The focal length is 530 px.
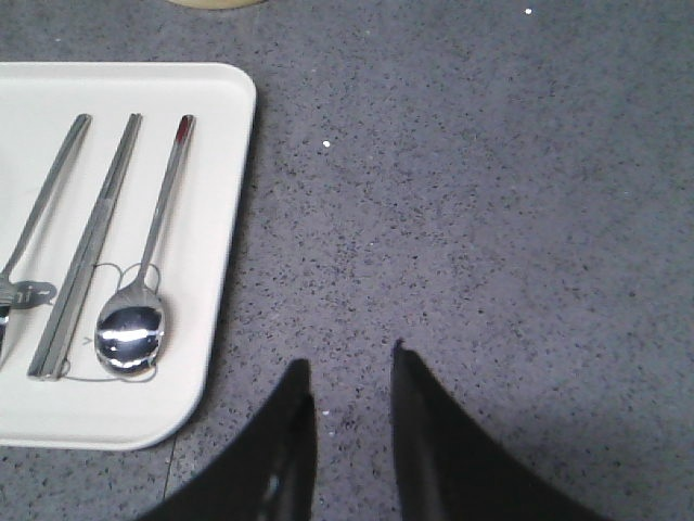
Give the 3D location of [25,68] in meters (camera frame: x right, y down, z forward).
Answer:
(-0.232, -0.130, 0.392)

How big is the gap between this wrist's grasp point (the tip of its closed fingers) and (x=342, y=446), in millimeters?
154

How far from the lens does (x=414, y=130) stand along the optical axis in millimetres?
364

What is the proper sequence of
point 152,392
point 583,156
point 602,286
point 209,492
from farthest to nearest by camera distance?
1. point 583,156
2. point 602,286
3. point 152,392
4. point 209,492

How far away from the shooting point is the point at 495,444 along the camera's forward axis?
0.258ft

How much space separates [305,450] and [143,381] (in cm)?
21.0

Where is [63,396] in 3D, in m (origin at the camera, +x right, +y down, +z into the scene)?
(-0.142, 0.076, 0.274)

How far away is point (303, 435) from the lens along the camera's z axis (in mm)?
90

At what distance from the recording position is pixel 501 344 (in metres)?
0.281

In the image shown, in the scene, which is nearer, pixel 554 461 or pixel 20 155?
pixel 554 461

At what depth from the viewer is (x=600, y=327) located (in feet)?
0.934

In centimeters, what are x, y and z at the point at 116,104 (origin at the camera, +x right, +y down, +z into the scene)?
(-16.1, -10.2, 38.3)

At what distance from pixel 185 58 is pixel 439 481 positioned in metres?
0.404

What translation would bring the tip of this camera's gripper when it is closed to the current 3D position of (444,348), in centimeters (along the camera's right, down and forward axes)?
(5.0, 2.1, 16.4)

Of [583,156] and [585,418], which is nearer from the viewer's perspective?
[585,418]

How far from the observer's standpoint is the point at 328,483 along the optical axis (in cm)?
24.8

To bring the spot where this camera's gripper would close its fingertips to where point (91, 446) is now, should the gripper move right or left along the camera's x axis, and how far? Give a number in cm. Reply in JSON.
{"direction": "left", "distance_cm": 11.8}

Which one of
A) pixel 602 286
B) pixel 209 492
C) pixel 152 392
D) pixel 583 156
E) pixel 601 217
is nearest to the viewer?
pixel 209 492

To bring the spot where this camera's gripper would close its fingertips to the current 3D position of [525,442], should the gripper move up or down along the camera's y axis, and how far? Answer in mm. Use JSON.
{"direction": "down", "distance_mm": 60}

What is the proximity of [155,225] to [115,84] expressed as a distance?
0.440ft

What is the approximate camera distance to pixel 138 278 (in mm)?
297

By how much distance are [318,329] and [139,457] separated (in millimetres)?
106

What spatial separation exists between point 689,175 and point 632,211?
0.164 ft

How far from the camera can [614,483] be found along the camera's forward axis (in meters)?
0.245

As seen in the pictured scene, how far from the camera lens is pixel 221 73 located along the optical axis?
0.382m

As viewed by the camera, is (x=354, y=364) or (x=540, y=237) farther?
(x=540, y=237)

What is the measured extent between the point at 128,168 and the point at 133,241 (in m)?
0.058
